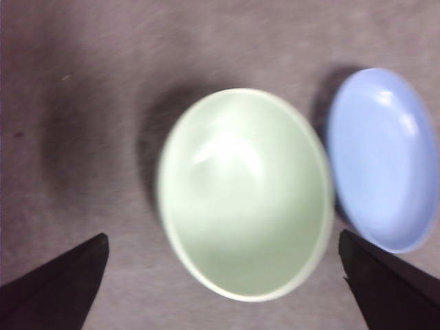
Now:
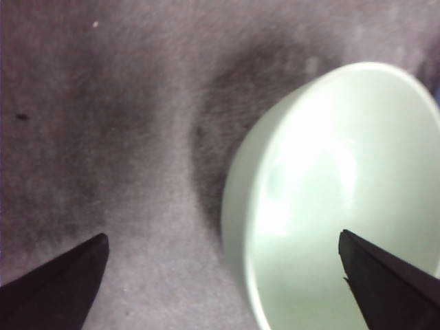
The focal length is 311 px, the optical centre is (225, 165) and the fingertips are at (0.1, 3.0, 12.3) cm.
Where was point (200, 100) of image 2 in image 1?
[141, 122]
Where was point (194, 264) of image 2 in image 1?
[145, 238]
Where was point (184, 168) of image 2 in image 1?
[132, 168]
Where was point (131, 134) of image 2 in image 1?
[93, 145]
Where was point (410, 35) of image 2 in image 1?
[304, 74]
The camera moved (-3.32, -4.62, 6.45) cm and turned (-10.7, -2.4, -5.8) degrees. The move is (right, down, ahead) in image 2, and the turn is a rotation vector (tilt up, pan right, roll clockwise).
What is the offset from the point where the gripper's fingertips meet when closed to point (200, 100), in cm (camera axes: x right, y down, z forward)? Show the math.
Same point in image 1: (141, 122)
Lens distortion: small
Corrected for the turn = (141, 122) rotated by (10.7, 2.4, 5.8) degrees = (159, 53)
Disparity in y = 53 - 100 = -47 px
Pixels from centre = 53 - 165 = -112 px
Depth = (focal length * move down - pixels from centre * move ahead) / disparity = (311 * (-4.62) - (-112) * 6.45) / (-47) = (-1436.82 - (-722.4)) / (-47) = -714.42 / (-47) = 15.2 cm
Right of the camera = (x - centre x) * depth / focal length = (200 - 225) * 15.2 / 311 = -1.2 cm
Down from the camera = (y - centre y) * depth / focal length = (100 - 165) * 15.2 / 311 = -3.2 cm
From the fingertips = (right, down, depth) - fingertips = (-1.2, -3.2, 15.2) - (0.1, 3.0, 12.3) = (-1.3, -6.2, 2.9) cm
Between the fingers? no
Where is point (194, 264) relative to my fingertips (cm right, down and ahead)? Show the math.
Same point in image 1: (145, 238)
Lens distortion: small
Corrected for the turn = (145, 238) rotated by (10.7, 2.4, 5.8) degrees = (157, 171)
Disparity in y = 171 - 264 = -93 px
Pixels from centre = 171 - 165 = 6 px
Depth = (focal length * move down - pixels from centre * move ahead) / disparity = (311 * (-4.62) - 6 * 6.45) / (-93) = (-1436.82 - 38.7) / (-93) = -1475.52 / (-93) = 15.9 cm
Right of the camera = (x - centre x) * depth / focal length = (194 - 225) * 15.9 / 311 = -1.6 cm
Down from the camera = (y - centre y) * depth / focal length = (264 - 165) * 15.9 / 311 = 5.1 cm
From the fingertips = (right, down, depth) - fingertips = (-1.6, 5.1, 15.9) - (0.1, 3.0, 12.3) = (-1.7, 2.1, 3.6) cm
Between the fingers? no
